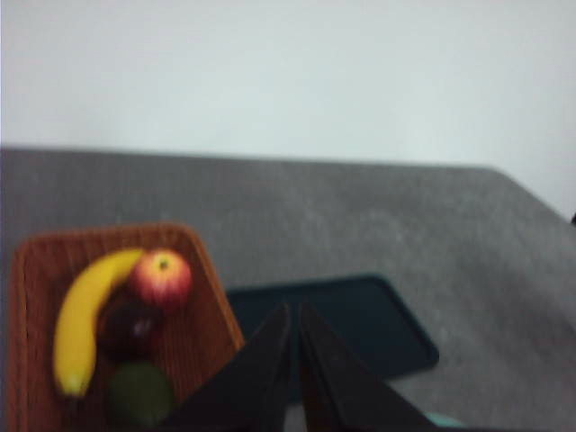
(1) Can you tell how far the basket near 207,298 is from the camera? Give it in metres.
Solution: 0.456 m
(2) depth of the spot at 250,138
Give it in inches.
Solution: 32.6 in
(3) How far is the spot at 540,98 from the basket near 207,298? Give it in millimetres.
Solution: 1019 mm
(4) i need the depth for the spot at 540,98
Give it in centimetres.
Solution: 105.2 cm
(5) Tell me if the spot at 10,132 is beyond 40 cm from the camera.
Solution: Yes
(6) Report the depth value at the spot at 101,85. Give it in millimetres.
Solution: 660 mm
